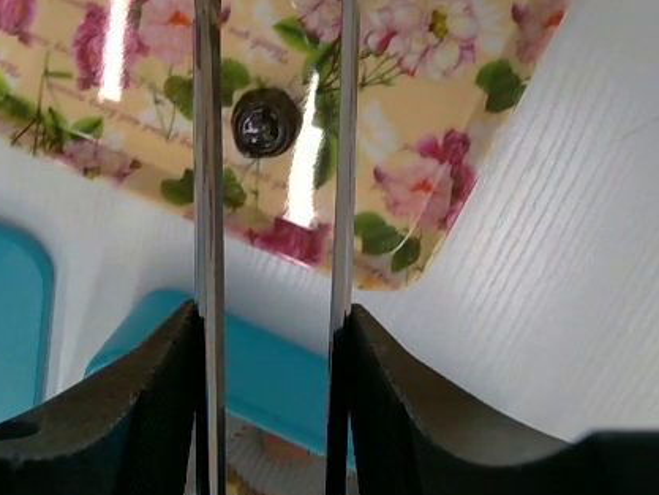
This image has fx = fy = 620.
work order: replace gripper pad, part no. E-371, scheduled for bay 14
Query: what's the real distance the tray at 455,3 to pixel 403,476
(Unit: m)
Result: Straight line: 0.199 metres.
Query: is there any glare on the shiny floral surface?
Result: yes, there are bright white streaks of reflected light on it.
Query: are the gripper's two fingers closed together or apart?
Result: they're apart, with a clear gap between them.
Query: Please report the distance between the lens and the tray at 455,3. (Unit: m)
Result: About 0.229 metres.
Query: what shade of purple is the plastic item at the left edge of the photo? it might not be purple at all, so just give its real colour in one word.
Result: blue
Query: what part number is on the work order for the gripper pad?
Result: part no. E-371
